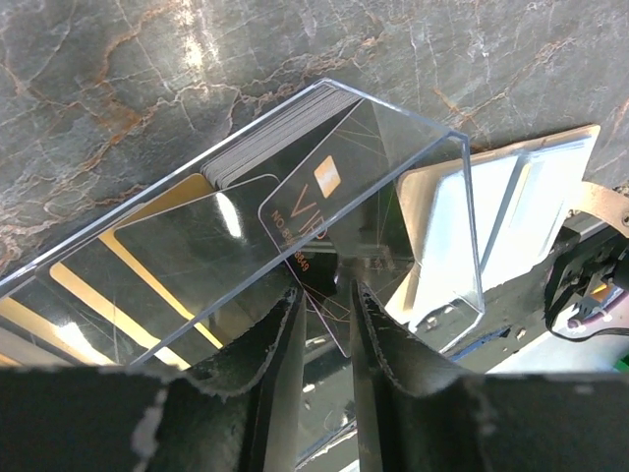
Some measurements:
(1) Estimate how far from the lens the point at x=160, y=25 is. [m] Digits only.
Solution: 0.117
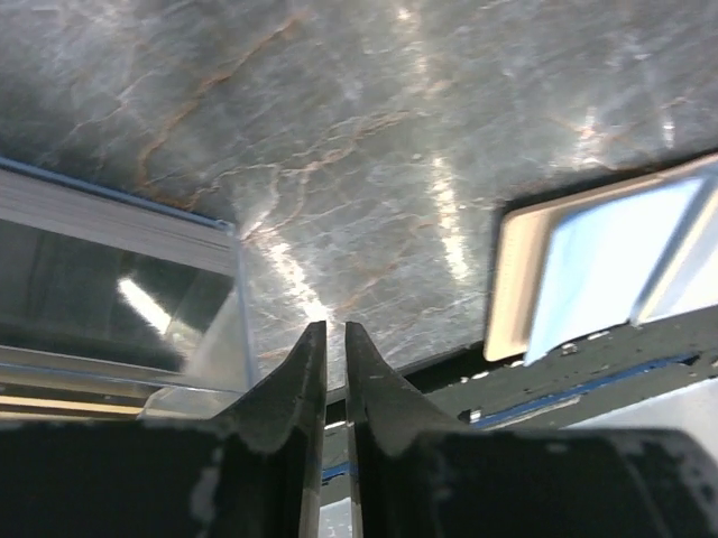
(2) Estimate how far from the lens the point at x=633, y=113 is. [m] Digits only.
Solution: 0.161
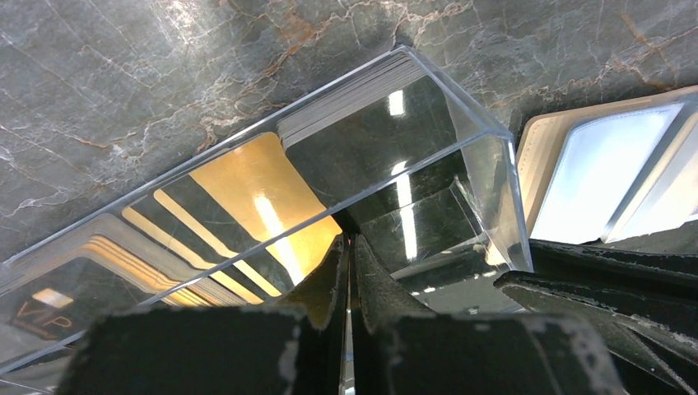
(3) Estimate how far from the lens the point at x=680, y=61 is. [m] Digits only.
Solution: 0.154
